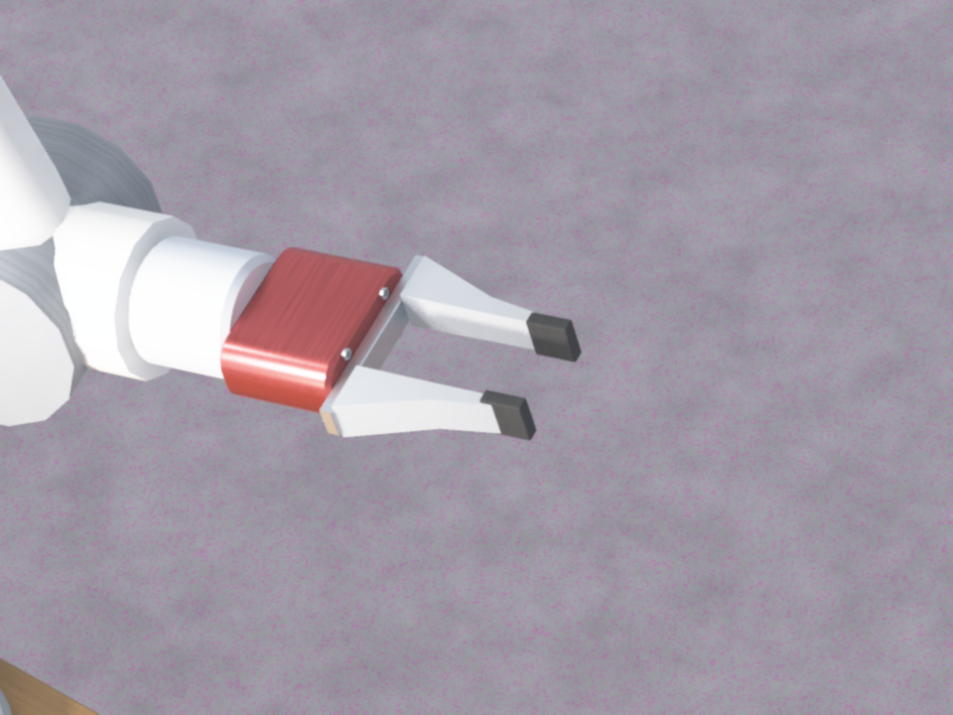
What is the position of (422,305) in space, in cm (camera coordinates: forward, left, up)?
(163.3, 2.2, 2.1)

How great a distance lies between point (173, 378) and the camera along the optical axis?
11.422ft

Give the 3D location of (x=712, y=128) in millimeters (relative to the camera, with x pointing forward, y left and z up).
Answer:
(3706, -216, 210)

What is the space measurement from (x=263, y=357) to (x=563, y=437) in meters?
1.80

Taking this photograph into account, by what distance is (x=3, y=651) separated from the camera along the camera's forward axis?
10.673 feet

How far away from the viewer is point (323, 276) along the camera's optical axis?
164.3 cm

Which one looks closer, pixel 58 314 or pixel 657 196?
pixel 58 314

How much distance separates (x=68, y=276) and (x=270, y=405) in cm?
179.5

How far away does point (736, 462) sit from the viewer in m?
3.39

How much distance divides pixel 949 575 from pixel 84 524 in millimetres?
715

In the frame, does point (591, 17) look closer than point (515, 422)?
No

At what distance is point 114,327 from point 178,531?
1.70 m

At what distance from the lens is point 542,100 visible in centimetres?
374.2

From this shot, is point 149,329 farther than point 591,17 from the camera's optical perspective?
No

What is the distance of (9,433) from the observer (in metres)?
3.44

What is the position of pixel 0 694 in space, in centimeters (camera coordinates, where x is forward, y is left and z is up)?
(192.7, 22.7, -16.1)

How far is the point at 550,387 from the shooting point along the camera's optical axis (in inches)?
136.24

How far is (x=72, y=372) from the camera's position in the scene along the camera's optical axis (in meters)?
1.67

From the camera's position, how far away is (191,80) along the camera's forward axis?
12.391ft

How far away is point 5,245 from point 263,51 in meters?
2.17

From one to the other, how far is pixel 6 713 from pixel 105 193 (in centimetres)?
33.1
